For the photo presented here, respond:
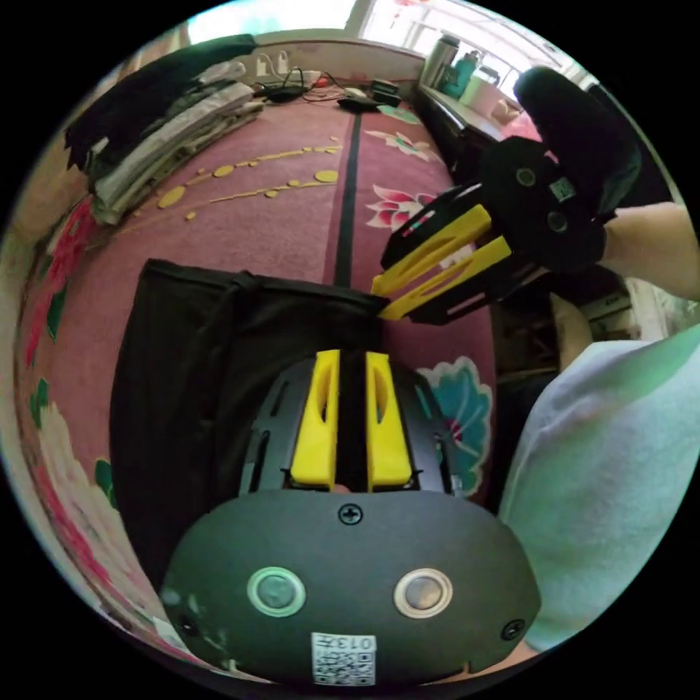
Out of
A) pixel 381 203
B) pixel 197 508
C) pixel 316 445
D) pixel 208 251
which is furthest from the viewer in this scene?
pixel 381 203

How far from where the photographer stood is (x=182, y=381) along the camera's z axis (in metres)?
0.144

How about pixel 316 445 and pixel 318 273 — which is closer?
pixel 316 445

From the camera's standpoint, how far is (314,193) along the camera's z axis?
8.35 inches

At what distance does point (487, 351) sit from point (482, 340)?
15 millimetres

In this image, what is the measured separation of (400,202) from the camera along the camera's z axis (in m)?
0.234

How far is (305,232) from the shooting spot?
0.200 metres

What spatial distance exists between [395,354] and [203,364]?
0.176 meters

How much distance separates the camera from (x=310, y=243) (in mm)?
199

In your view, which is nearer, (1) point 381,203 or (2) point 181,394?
(2) point 181,394

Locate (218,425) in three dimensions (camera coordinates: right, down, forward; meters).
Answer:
(-0.115, 0.060, 0.146)

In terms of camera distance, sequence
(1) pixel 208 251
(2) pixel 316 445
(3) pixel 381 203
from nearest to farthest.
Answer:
1. (2) pixel 316 445
2. (1) pixel 208 251
3. (3) pixel 381 203

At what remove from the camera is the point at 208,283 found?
165mm

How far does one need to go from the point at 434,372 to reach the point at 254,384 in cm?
16.9

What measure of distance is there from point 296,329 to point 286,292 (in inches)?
1.32

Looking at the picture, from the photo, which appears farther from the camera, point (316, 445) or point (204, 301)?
point (204, 301)

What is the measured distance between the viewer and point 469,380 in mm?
209

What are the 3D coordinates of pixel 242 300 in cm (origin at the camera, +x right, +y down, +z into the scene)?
(-9.6, -4.6, 15.8)

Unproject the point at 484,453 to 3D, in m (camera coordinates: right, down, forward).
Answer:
(0.156, 0.117, 0.200)

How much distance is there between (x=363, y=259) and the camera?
0.206m

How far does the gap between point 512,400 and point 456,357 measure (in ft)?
0.367

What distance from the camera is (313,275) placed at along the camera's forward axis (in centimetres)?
19.3

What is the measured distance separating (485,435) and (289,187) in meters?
0.397
